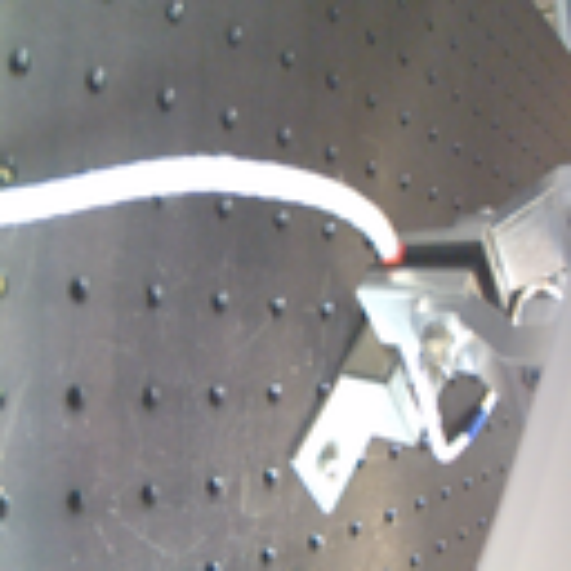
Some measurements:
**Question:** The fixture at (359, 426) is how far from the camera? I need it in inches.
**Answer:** about 7.6in

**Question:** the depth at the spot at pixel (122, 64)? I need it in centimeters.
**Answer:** about 13.8cm

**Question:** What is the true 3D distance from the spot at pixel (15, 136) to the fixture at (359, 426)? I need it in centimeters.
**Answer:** about 15.4cm

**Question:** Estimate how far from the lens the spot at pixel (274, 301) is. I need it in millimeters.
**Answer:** about 175mm

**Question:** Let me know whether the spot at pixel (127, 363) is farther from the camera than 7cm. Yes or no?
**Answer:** yes

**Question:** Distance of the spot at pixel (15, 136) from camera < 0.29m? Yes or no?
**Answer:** yes

